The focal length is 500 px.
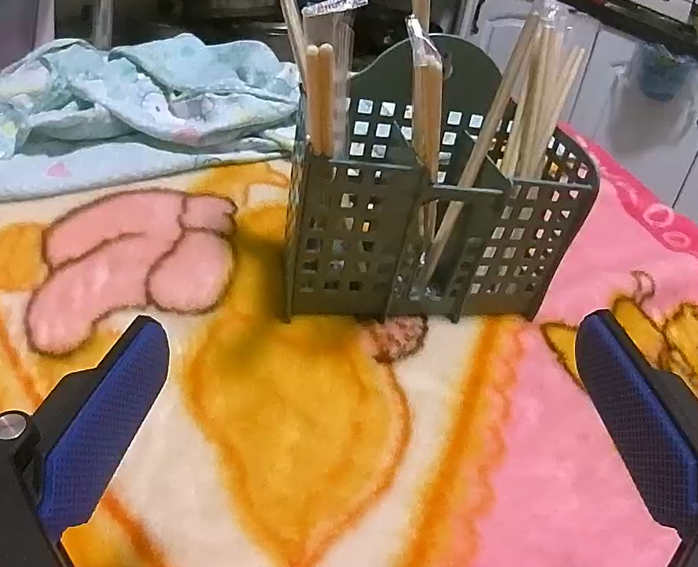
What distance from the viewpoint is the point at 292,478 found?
222 mm

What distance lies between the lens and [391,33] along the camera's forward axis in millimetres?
1272

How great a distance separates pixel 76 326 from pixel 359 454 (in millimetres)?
170

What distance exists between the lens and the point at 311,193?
24.8 centimetres

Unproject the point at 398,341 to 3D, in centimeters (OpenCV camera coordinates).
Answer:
(2.9, 3.5, 30.1)

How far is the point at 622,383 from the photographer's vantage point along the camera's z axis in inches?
3.51

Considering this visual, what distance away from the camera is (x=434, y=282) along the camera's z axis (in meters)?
0.32

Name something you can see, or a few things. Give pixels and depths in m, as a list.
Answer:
- green slotted utensil caddy (439, 215): 0.286 m
- pink cartoon blanket (301, 484): 0.220 m
- crumpled light blue towel (98, 110): 0.381 m

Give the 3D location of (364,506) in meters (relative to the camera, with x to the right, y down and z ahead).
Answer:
(0.006, 0.104, 0.217)

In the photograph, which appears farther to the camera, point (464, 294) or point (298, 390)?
point (464, 294)

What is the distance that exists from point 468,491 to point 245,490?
0.10 m

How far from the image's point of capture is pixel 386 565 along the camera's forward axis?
0.638ft

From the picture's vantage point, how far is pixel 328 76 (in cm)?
18.3

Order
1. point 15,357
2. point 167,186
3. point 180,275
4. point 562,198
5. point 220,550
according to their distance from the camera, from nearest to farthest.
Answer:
point 220,550, point 15,357, point 562,198, point 180,275, point 167,186

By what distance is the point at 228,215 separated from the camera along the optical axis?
1.197 ft

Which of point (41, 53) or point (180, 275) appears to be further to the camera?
point (41, 53)

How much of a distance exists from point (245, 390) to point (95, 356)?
0.276ft

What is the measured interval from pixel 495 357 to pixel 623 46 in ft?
4.22
